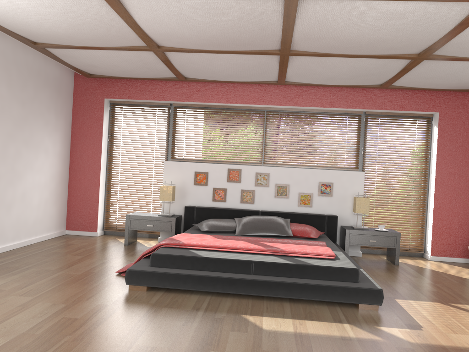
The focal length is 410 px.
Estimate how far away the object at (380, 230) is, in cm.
543.1
